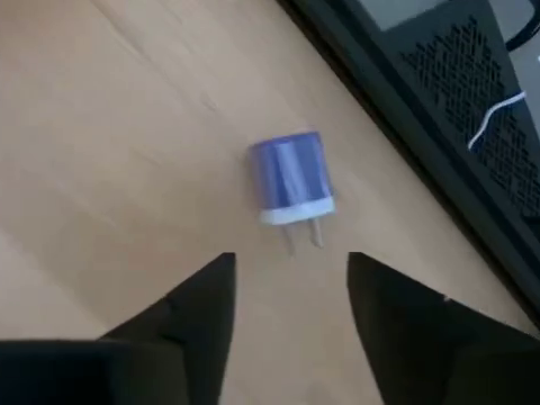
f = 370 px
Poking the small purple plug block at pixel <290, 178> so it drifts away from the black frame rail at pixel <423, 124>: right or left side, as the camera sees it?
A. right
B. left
A
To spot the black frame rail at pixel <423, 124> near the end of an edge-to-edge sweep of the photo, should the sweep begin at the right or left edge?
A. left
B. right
A
